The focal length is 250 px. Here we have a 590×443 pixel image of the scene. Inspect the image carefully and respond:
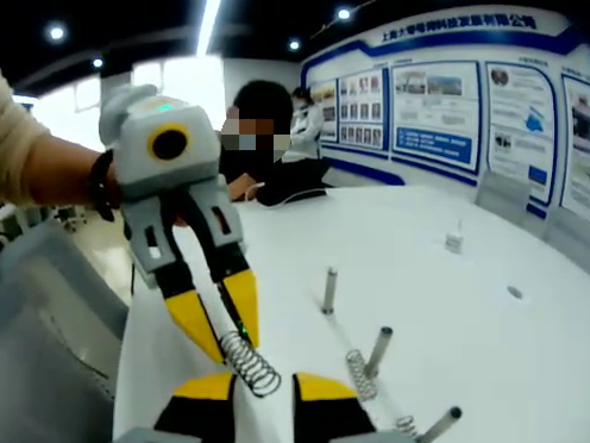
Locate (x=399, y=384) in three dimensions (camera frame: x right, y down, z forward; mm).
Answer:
(103, 145, 183)

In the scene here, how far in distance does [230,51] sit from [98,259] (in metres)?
4.134

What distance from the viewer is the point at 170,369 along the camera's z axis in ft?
0.615

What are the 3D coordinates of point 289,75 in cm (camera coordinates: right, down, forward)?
(-2.2, -292.3, 439.8)

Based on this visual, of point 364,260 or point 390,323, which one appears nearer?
point 390,323

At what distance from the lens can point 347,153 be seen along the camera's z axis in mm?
3598

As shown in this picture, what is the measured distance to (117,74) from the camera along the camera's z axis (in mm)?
3154

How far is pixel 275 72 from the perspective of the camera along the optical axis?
4.281 meters

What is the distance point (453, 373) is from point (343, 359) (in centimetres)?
12.6

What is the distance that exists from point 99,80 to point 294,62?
3.764m

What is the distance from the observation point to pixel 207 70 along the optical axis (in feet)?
12.523

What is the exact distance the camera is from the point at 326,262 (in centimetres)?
39.8

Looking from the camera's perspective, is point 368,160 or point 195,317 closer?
point 195,317

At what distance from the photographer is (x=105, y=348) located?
3.082 ft

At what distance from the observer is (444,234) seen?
539mm

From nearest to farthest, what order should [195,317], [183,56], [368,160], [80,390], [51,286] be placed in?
[195,317] → [80,390] → [51,286] → [368,160] → [183,56]

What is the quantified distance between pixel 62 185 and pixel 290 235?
0.406 m

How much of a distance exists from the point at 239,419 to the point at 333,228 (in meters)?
0.434

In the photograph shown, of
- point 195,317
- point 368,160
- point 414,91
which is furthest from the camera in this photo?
point 368,160

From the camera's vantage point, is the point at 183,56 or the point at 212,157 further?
the point at 183,56

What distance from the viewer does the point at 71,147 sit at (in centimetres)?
19.4

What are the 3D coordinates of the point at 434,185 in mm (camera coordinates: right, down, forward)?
(1438, -413, 2279)

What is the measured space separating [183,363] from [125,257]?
233.9 cm
